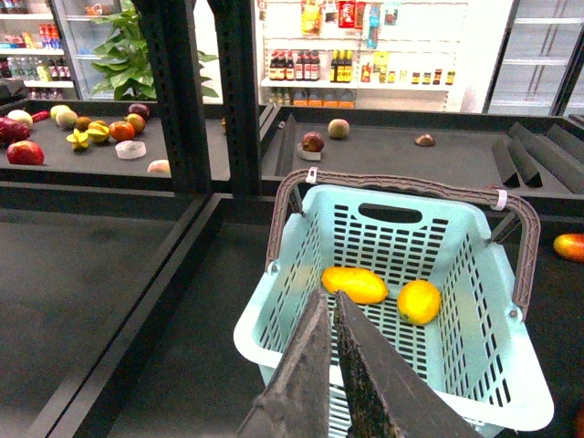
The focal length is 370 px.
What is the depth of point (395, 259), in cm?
65.7
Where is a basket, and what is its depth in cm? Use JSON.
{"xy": [473, 355], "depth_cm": 43.5}
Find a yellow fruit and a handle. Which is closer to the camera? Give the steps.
Yellow fruit: pixel (366, 287), depth ≈ 63.4 cm
Handle: pixel (520, 209), depth ≈ 37.6 cm
Comparison: 37.6 < 63.4
Closer to the camera: handle
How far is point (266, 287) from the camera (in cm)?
42.6
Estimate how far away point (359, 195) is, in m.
0.620
